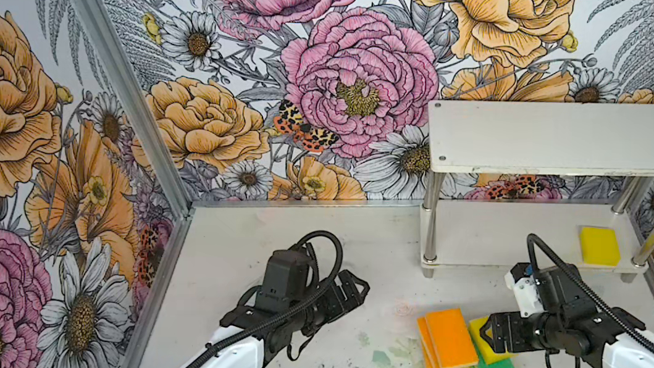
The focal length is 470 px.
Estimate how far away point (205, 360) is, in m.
0.54
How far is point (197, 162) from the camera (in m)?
1.19
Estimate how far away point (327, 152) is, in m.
1.17
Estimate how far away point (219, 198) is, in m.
1.29
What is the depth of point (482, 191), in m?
1.28
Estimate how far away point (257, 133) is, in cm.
112.5
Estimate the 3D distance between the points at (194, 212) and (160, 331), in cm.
36.3
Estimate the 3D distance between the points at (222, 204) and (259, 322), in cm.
77.4
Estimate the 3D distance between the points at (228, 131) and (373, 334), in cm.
59.3
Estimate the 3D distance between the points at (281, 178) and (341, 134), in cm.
21.7
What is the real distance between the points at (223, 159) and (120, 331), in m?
0.47
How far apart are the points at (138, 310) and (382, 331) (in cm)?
56.5
